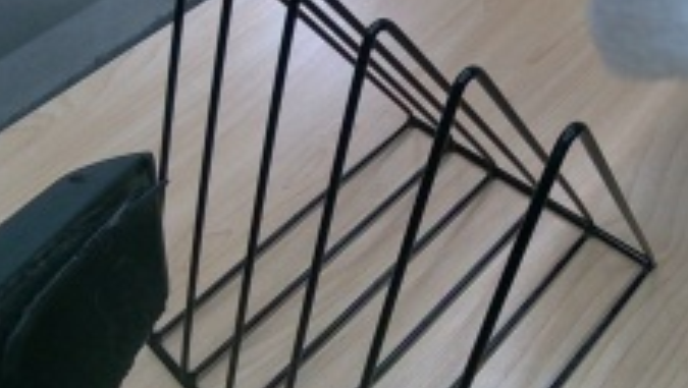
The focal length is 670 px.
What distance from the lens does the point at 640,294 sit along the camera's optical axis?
30.9 centimetres

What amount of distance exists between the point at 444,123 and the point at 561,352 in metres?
0.163

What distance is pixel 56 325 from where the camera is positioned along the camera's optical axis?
2.73 inches

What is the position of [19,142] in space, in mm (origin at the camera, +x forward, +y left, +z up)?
(441, 209, 35)

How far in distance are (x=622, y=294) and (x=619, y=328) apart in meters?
0.016

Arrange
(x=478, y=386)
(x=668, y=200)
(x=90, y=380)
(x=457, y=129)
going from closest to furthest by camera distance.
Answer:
(x=90, y=380) < (x=478, y=386) < (x=668, y=200) < (x=457, y=129)

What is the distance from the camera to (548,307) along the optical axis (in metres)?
0.314

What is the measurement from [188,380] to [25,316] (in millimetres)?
266

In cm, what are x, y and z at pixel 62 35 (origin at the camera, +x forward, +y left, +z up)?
(149.9, 62.6, 35.7)

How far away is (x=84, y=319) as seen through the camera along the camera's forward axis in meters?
0.074

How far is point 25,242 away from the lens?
0.069 meters

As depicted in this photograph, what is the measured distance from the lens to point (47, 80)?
1.413 meters

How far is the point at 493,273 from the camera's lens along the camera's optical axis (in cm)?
33.0

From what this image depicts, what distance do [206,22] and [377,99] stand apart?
0.159 m

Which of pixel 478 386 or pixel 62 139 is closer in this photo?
pixel 478 386

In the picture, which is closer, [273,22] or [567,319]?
[567,319]

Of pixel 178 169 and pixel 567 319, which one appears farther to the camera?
pixel 178 169

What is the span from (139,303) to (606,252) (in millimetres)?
286

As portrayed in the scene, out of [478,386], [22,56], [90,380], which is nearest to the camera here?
[90,380]

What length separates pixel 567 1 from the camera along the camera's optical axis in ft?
1.467

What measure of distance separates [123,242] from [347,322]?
0.825 ft

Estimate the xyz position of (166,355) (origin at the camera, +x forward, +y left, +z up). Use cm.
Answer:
(32.6, 8.3, -7.6)

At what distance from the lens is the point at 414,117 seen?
0.395 metres
